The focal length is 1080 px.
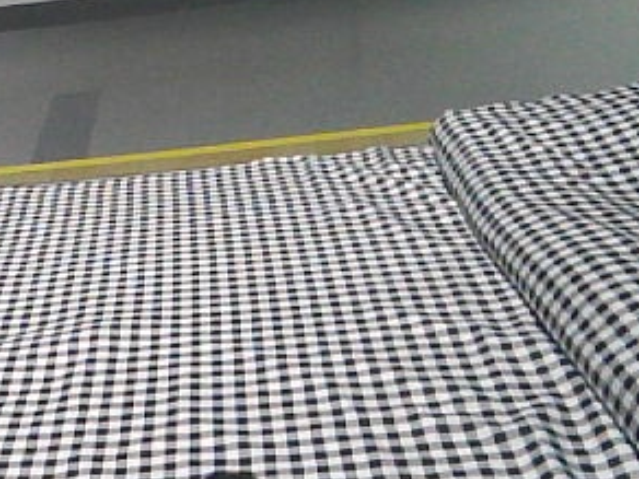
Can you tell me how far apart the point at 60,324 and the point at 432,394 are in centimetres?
39.1

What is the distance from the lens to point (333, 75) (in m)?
3.452

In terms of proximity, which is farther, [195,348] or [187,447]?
[195,348]

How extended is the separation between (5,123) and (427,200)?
2287 millimetres

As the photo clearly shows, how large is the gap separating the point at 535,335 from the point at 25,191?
2.481 feet

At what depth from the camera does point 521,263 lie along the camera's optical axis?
1.084m

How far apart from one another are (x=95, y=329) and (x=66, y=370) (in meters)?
0.081

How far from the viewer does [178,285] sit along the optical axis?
1.148 meters

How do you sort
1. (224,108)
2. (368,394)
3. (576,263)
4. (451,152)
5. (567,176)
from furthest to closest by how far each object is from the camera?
(224,108) → (451,152) → (567,176) → (576,263) → (368,394)

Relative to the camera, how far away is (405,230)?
4.070ft

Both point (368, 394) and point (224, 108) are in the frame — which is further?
point (224, 108)

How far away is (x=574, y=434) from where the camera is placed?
868 millimetres

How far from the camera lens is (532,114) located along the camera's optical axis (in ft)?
4.517

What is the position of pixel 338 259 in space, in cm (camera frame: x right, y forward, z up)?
(2.0, 118.8, -2.2)

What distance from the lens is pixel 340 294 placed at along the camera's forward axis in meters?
1.110

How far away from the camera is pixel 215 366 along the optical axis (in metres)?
0.993

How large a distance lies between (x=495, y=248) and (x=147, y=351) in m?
0.381

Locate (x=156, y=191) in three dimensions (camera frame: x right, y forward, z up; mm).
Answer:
(-213, 1412, 63)

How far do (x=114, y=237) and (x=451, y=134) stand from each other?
0.438 meters

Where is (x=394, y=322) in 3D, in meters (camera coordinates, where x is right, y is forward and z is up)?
(0.072, 1.050, -0.081)

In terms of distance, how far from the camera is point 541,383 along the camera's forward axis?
3.063 ft

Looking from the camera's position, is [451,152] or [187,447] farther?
[451,152]

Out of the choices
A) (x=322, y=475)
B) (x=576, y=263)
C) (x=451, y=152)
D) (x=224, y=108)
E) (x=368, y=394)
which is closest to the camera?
(x=322, y=475)
